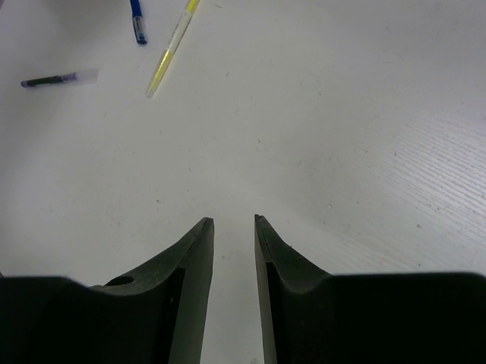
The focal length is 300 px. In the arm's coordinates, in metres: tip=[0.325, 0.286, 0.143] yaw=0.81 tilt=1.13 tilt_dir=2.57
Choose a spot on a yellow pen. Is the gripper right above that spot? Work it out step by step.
Yellow pen: at (168, 58)
Going straight down, the gripper lands at: (291, 234)
Gap right in the picture: about -0.125 m
Gap up in the picture: about 0.193 m
Picture right, in the arm's axes = (cos(yaw), sin(yaw)) = (cos(0.81), sin(0.81)) = (0.689, 0.724)
Picture up, in the arm's axes = (-sin(yaw), cos(yaw)) = (-0.724, 0.689)
Move = gap right * picture right + gap up * picture up = -0.125 * (0.689, 0.724) + 0.193 * (-0.724, 0.689) = (-0.226, 0.042) m
New position = tip + move = (0.325, 0.286) + (-0.226, 0.042) = (0.099, 0.328) m
Length of the move = sqrt((-0.226)^2 + 0.042^2) = 0.230 m
Lined up (within 0.02 m)? 0.230 >= 0.02, so no
